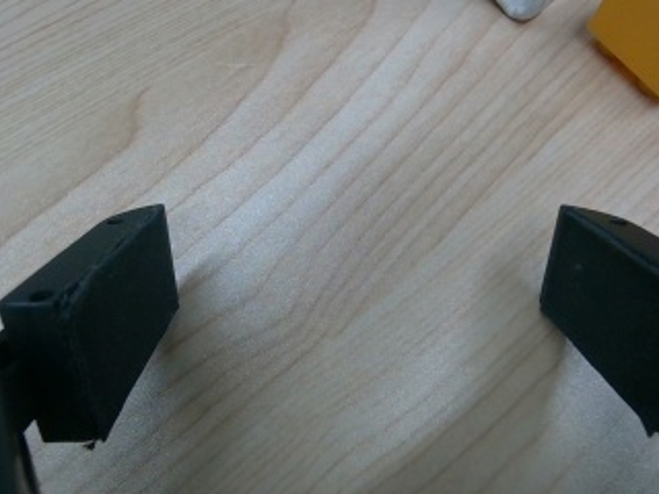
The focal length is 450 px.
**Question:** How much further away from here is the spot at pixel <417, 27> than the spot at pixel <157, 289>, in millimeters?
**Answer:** approximately 52 millimetres

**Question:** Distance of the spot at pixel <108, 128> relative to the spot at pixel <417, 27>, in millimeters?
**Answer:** approximately 92 millimetres

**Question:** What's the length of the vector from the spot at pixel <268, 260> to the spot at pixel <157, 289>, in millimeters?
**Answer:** approximately 29 millimetres

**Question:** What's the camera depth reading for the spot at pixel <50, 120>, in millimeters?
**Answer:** approximately 118 millimetres

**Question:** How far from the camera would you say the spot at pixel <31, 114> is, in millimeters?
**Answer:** approximately 118 millimetres

